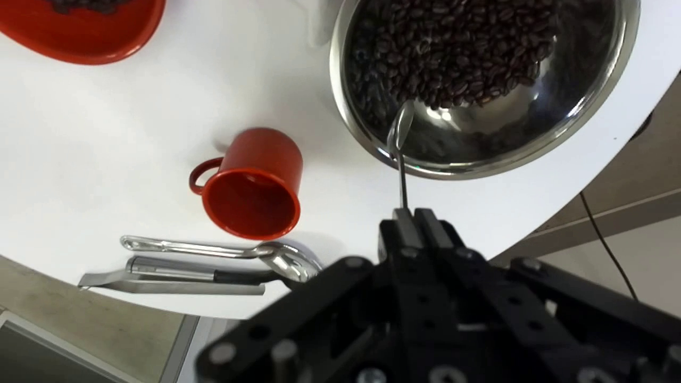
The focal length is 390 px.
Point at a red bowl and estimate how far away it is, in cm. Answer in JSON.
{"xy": [88, 38], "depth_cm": 30.8}
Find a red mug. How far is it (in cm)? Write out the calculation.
Location: (249, 192)
Edges: (213, 221), (300, 154)
Size in pixels = √((300 − 213)² + (221 − 154)²) = 110 px
Real size ≈ 10.7 cm
Distance = focal length × real size ÷ size in pixels = 390 × 10.7 ÷ 110 = 37.9 cm
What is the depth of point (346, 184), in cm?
43.7
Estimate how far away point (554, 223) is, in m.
1.477
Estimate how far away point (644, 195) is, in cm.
135.3
